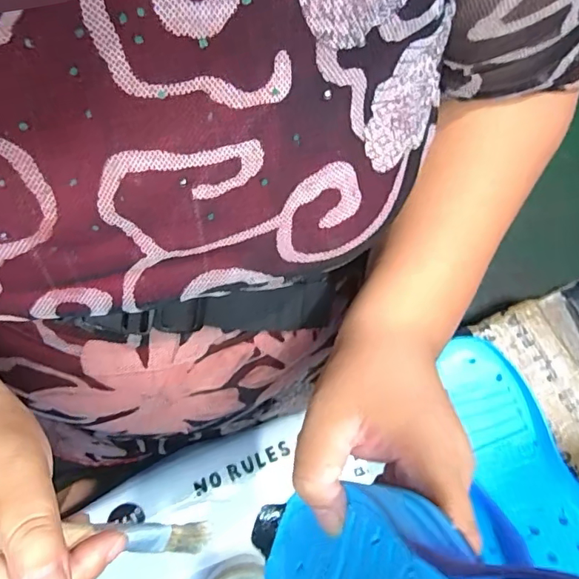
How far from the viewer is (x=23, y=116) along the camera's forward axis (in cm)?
16.0

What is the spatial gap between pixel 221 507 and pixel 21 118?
35.7cm

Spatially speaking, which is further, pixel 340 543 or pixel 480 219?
pixel 480 219

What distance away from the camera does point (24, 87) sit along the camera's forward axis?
0.155 meters

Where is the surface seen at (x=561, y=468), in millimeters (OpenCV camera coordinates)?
(200, 135, 396)

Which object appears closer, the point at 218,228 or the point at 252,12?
the point at 252,12

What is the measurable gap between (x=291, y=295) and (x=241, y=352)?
0.048 m

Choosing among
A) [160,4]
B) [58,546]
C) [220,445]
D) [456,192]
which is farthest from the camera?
[220,445]

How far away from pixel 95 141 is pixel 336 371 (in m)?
0.152

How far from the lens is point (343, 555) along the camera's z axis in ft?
0.710

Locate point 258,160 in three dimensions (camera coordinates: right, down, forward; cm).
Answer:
(-1.3, -4.8, 18.7)

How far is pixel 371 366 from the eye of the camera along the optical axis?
0.814 feet

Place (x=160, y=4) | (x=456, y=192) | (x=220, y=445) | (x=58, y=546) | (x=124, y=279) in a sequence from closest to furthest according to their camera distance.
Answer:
(x=160, y=4) → (x=58, y=546) → (x=124, y=279) → (x=456, y=192) → (x=220, y=445)

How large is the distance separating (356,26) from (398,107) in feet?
0.173

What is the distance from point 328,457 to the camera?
22.3 cm

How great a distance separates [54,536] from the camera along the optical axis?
173 mm

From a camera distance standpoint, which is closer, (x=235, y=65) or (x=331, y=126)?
(x=235, y=65)

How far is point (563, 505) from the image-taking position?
386mm

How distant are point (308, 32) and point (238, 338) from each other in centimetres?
18.7

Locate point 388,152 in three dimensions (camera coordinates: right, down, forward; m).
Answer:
(0.039, -0.057, 0.217)

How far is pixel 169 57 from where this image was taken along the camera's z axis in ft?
0.525

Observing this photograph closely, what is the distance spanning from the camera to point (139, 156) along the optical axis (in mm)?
175

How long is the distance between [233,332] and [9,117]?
176 millimetres
